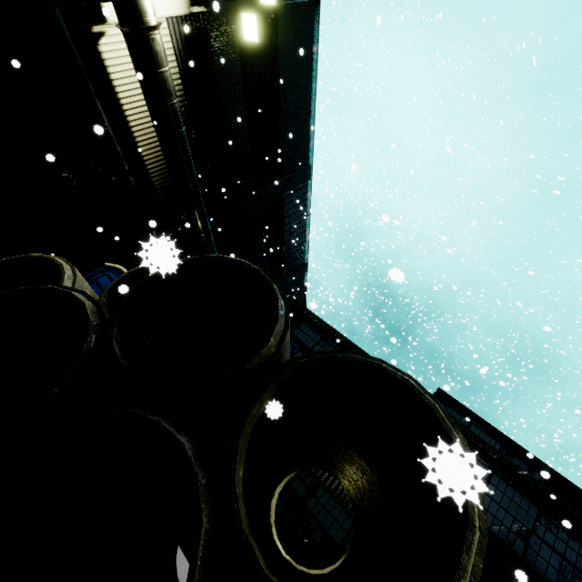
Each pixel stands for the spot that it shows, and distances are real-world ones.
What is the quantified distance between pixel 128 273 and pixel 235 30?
1043 centimetres

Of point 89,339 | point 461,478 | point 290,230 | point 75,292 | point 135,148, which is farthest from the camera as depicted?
point 290,230

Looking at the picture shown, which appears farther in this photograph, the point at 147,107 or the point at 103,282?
the point at 147,107

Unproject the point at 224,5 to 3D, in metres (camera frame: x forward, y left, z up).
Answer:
(9.80, 2.25, 9.63)

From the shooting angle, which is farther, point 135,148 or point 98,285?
point 135,148

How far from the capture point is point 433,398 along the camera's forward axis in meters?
2.70

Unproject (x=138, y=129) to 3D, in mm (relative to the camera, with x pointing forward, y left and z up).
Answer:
(10109, 5292, 5608)

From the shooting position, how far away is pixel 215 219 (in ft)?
47.1

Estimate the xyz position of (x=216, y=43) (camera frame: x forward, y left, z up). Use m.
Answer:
(10.45, 2.66, 8.89)

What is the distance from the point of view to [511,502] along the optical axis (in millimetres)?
8039

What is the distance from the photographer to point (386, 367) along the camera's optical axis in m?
2.79

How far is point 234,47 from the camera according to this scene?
35.9 feet

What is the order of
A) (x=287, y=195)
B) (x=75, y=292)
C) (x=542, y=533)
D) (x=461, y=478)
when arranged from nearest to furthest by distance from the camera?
(x=461, y=478), (x=75, y=292), (x=542, y=533), (x=287, y=195)

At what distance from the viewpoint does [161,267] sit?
1155 millimetres

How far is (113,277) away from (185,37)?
8.29 m

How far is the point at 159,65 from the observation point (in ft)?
27.3

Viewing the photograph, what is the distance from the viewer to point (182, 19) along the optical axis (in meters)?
9.36

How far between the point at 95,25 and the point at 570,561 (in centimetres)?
1874

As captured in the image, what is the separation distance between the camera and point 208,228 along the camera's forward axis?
12.8 meters

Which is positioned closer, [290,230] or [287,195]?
[287,195]

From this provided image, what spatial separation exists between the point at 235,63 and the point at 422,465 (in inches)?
549

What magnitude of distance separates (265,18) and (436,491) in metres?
15.3

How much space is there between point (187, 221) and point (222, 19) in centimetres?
715
